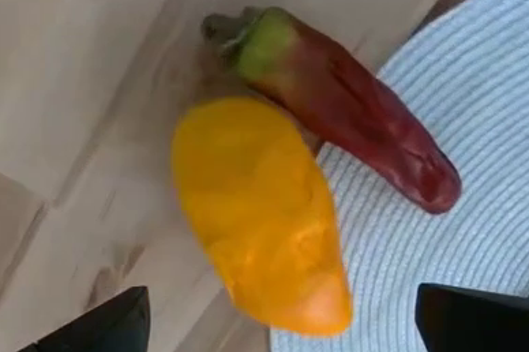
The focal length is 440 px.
Query: Always grabbing the rightmost remaining item in view, which of the yellow-orange mango-shaped toy or the red pointed pepper @ (352, 104) gets picked second?
Result: the yellow-orange mango-shaped toy
Query: If y coordinates were measured upward from the bottom edge of the photo, which of the red pointed pepper @ (352, 104) or the yellow-orange mango-shaped toy would have the larger y?
Result: the red pointed pepper
Query: Were the photo printed and hung upside down on a wall, which of the red pointed pepper @ (352, 104) or the yellow-orange mango-shaped toy would be seen nearer the ceiling?
Result: the yellow-orange mango-shaped toy
Query: Suppose the image were accidentally flipped horizontally. Would the red pointed pepper @ (352, 104) then show up to the left or right of the yellow-orange mango-shaped toy?
Result: left
